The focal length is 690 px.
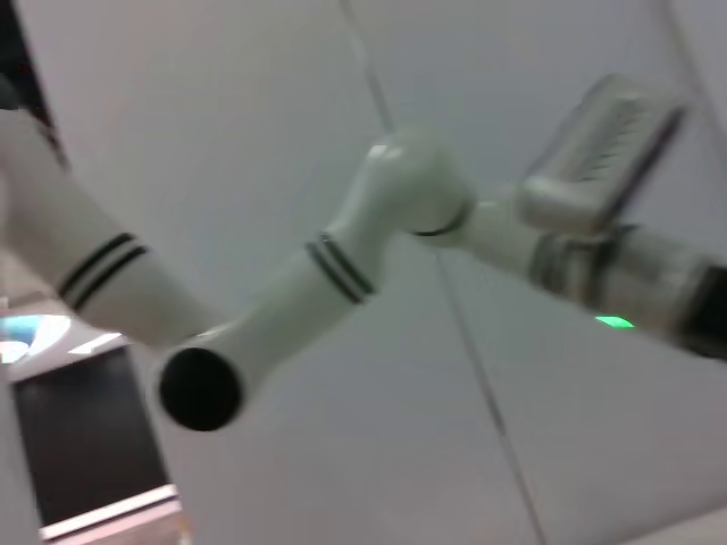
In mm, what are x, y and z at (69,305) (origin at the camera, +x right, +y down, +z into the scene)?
(-223, 24, 514)

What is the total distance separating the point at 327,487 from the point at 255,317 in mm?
408

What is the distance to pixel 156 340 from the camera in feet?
1.74

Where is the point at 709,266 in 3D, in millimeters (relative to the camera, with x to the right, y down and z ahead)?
(221, -5, 454)

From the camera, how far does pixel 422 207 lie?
1.627ft

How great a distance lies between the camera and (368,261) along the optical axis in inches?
19.72

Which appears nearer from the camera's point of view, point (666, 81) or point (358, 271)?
point (358, 271)

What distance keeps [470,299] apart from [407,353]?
0.10m

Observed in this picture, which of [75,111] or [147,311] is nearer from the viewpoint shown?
[147,311]

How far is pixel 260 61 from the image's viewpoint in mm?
860

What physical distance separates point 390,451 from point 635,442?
298 mm

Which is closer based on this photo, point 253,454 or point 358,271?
point 358,271

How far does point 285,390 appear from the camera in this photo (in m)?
0.84

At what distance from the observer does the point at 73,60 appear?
0.85m

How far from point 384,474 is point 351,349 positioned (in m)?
0.16

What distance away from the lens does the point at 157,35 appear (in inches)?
33.81

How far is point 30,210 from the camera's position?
1.643ft

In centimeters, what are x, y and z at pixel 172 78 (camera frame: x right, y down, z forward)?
(-24.6, -24.2, 85.6)

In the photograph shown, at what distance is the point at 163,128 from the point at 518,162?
0.44 metres

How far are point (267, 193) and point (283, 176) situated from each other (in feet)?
0.10

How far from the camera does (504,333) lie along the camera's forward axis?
849mm
